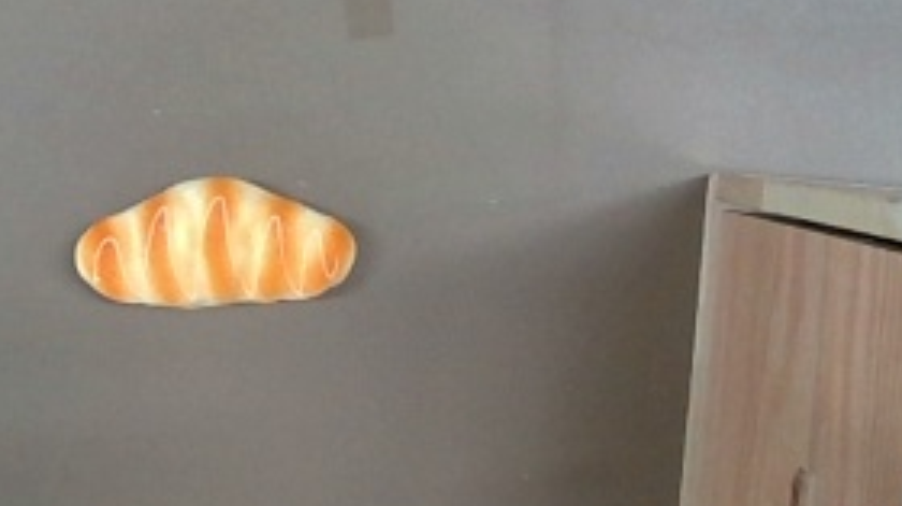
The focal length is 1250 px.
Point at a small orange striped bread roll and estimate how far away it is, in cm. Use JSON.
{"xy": [211, 246], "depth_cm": 60.0}
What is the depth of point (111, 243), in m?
0.606
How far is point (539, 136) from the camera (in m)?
0.637
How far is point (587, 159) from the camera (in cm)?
63.7
